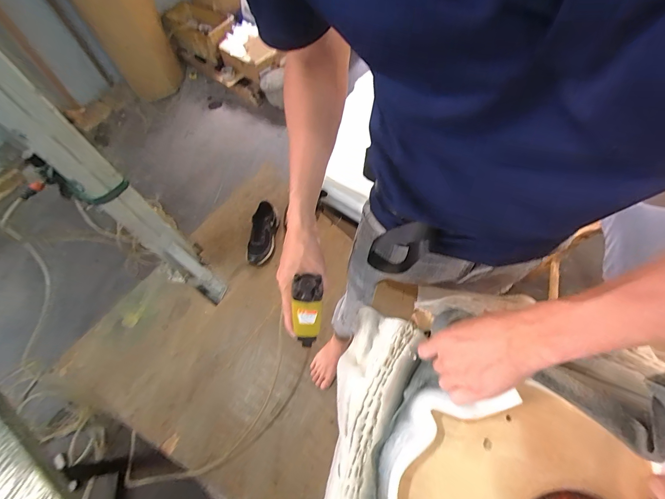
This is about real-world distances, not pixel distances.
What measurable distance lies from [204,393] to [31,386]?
2.882ft

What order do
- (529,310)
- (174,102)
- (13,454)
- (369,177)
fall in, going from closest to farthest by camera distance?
(529,310) → (369,177) → (13,454) → (174,102)

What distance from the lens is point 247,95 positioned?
2158mm

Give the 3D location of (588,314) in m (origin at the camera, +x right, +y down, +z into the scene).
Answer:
(0.209, 0.053, 0.261)

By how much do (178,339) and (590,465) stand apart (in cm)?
126.0

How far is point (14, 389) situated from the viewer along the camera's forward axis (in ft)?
4.28

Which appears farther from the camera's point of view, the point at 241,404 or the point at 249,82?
the point at 249,82

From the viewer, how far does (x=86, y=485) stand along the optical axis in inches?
46.89

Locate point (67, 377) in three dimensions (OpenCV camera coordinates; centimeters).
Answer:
(-108.2, 52.4, 130.2)

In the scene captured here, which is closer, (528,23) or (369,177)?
(528,23)

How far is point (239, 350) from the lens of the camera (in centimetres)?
121.7

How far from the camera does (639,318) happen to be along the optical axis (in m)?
0.23

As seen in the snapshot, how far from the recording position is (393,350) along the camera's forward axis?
444 mm

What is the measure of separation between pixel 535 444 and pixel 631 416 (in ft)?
0.40

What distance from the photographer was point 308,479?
101.2 cm

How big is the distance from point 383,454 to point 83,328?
192.7 cm

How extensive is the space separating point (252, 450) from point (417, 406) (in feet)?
2.97

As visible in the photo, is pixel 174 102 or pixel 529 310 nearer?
pixel 529 310

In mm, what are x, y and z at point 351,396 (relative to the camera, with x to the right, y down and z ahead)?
(26, 209, 454)

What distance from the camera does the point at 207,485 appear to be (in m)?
1.07

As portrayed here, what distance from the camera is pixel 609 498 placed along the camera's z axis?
1.188 ft

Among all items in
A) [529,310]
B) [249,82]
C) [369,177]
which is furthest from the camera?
[249,82]

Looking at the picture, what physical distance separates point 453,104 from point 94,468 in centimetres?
170.7
